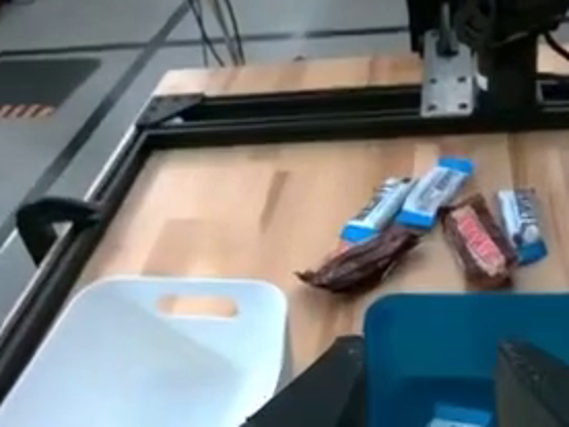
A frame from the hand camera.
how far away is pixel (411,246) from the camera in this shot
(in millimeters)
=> 505 millimeters
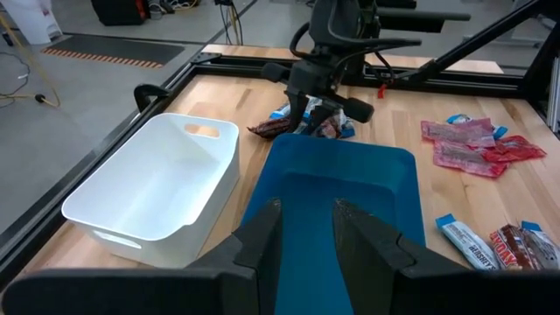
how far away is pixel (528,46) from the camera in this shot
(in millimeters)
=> 2888 millimeters
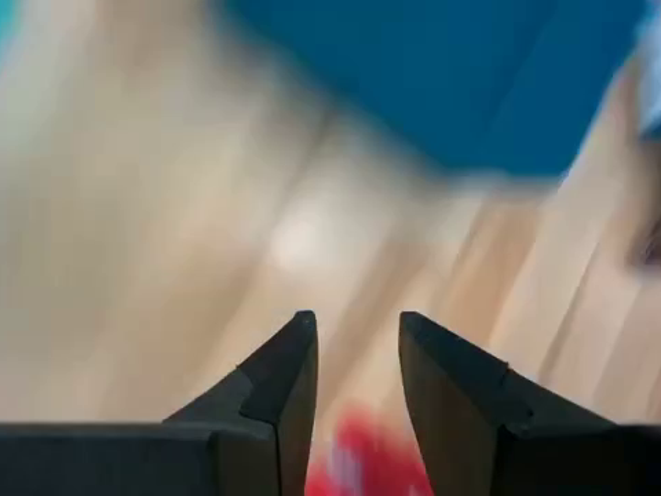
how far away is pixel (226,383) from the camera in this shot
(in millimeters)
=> 69 millimeters
